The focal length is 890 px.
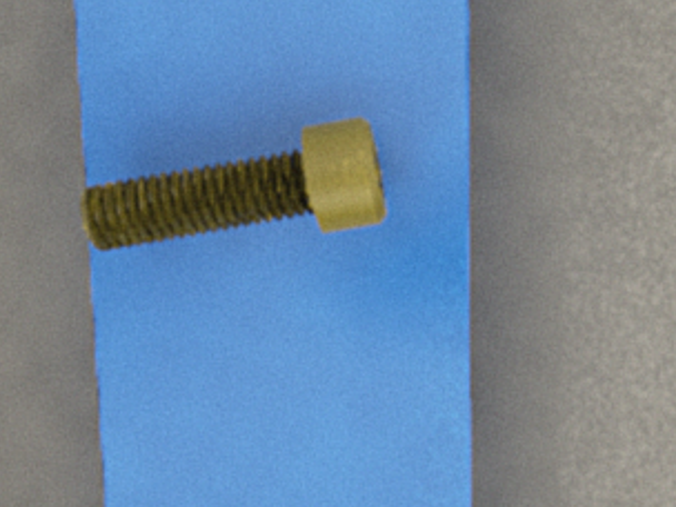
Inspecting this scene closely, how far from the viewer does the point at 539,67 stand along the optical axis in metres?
0.298

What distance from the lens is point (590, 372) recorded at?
30.6 cm

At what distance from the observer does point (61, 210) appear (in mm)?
319

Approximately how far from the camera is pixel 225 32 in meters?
0.273

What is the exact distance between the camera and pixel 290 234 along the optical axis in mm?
277

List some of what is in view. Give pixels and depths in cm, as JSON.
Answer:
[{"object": "bolt", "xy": [247, 192], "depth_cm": 25.5}, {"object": "box", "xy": [285, 330], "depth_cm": 28.0}]

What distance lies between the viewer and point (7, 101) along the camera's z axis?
1.040ft

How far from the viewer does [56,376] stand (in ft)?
1.067

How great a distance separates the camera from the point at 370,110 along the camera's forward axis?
0.889 ft
